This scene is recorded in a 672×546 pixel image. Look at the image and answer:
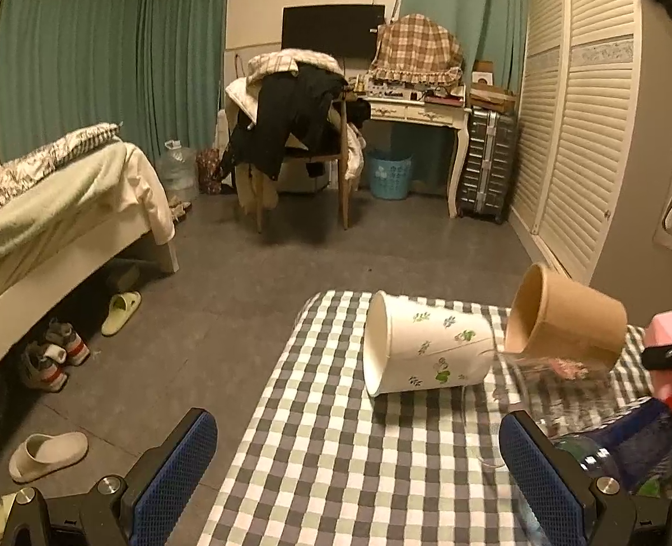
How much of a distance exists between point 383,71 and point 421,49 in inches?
12.23

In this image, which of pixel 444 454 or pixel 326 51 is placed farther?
pixel 326 51

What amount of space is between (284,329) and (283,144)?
749 mm

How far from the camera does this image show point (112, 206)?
0.994 meters

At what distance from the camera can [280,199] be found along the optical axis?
2.282 meters

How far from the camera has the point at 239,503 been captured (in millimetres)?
161

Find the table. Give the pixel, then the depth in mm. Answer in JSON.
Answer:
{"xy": [341, 519], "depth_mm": 154}

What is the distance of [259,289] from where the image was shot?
132.4cm

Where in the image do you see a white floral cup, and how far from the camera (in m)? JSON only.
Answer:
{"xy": [427, 351], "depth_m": 0.206}

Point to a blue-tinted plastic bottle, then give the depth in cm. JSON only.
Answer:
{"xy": [634, 447], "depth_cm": 10.9}

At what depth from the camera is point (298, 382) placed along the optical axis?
0.247 meters

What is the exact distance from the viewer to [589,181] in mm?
1050

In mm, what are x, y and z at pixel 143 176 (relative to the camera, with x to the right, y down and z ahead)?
(-730, -383, 1128)

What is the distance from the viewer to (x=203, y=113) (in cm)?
265.5

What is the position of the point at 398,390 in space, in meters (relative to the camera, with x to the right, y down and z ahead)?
(0.041, 0.077, 0.215)

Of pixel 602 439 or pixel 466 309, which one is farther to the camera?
pixel 466 309

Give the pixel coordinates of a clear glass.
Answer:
(544, 385)

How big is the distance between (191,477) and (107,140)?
1.236 metres

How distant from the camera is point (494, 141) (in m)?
1.795

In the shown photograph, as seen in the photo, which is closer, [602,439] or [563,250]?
[602,439]

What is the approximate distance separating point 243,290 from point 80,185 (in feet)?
2.441
